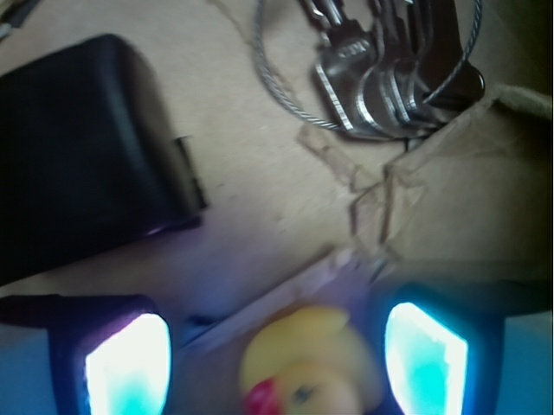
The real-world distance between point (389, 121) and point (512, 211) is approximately 45 millimeters.
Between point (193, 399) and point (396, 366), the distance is 57 millimeters.
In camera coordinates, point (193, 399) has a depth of 79 millimeters.
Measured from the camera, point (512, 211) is 76 millimeters away.
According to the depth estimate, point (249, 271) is 78 millimeters from the camera.
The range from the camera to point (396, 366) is 72 millimeters.
